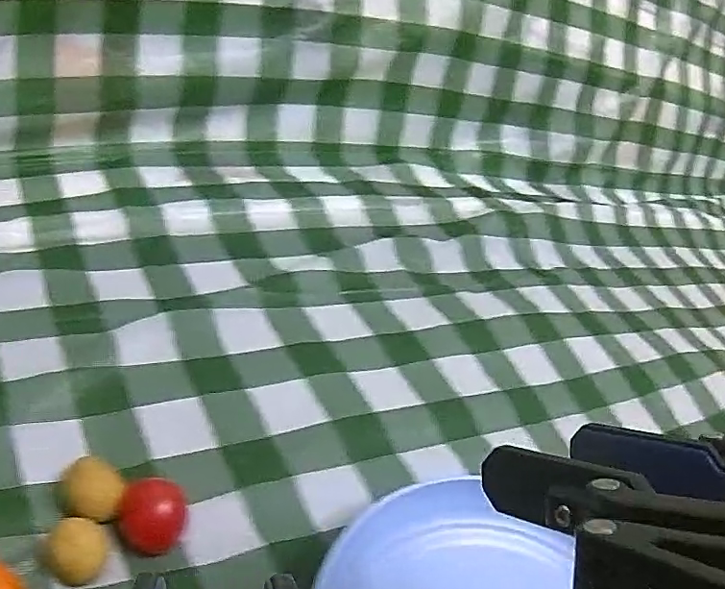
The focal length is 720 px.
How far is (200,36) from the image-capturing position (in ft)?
1.655

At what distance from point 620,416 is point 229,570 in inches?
11.62

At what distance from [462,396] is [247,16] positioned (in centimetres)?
32.4

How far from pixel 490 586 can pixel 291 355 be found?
16.6 cm

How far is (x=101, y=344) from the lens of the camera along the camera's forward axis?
355 mm

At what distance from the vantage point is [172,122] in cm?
52.3

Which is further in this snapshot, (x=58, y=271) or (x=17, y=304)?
(x=58, y=271)

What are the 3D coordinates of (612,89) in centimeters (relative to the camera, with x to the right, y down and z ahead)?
(28.3, -23.3, 74.5)

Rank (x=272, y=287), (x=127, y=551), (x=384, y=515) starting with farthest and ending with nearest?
(x=272, y=287)
(x=384, y=515)
(x=127, y=551)

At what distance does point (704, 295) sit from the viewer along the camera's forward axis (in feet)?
2.227

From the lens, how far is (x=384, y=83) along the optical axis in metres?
0.611

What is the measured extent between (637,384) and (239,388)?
0.968ft

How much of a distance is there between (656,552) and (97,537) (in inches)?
8.46

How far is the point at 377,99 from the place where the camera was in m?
0.616

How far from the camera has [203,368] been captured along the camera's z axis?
0.366 m

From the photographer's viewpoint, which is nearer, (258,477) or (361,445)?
(258,477)

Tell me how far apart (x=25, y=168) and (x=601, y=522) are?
1.506ft

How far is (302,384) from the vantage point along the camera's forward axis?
379mm

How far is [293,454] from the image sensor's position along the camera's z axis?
0.339 meters

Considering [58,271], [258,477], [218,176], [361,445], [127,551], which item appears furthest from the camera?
[218,176]

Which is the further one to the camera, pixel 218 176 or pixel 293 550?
pixel 218 176

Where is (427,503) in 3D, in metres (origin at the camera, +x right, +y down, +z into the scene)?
(0.031, 0.093, 0.314)

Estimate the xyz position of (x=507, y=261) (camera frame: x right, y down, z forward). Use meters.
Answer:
(0.117, -0.028, 0.570)
